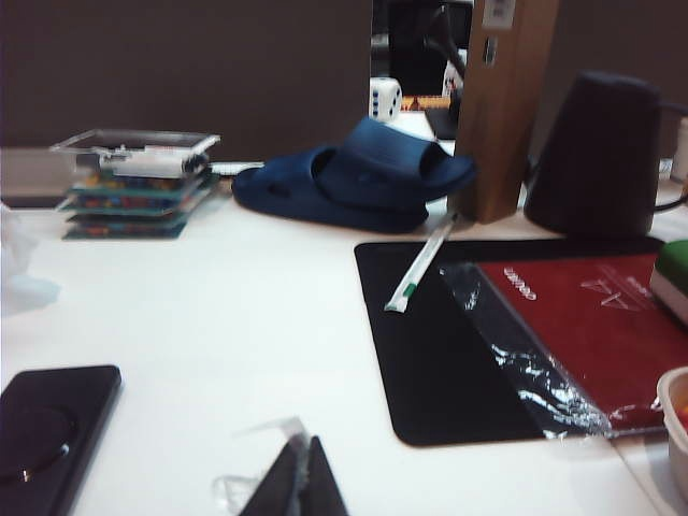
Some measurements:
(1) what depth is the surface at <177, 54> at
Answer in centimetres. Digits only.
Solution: 67.6
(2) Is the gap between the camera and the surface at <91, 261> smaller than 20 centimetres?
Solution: No
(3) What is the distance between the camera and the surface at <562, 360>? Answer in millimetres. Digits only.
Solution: 365
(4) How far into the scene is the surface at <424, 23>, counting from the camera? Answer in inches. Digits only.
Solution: 25.6
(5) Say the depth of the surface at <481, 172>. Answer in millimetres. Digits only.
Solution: 596
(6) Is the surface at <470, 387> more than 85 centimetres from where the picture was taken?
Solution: No
